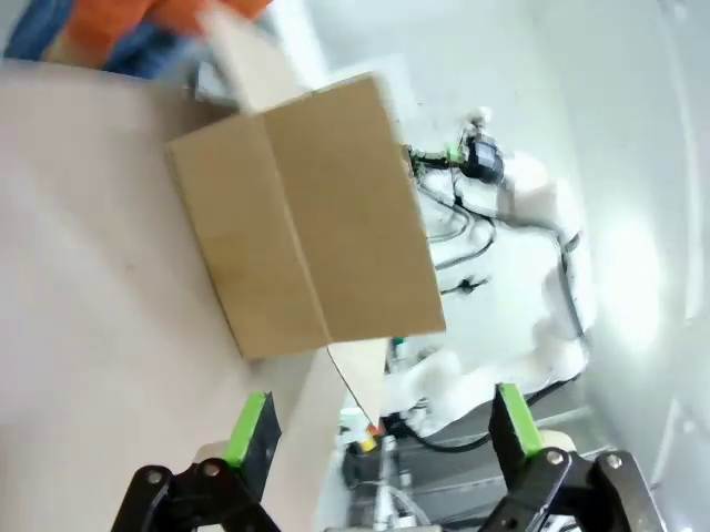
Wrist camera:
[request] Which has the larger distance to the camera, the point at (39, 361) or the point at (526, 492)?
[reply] I think the point at (39, 361).
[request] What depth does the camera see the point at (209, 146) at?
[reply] 349 millimetres from the camera.
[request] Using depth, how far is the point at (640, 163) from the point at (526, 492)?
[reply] 3039 millimetres or so.
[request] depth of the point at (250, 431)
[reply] 111 millimetres, roughly.
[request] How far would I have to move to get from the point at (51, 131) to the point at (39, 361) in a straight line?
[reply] approx 156 millimetres
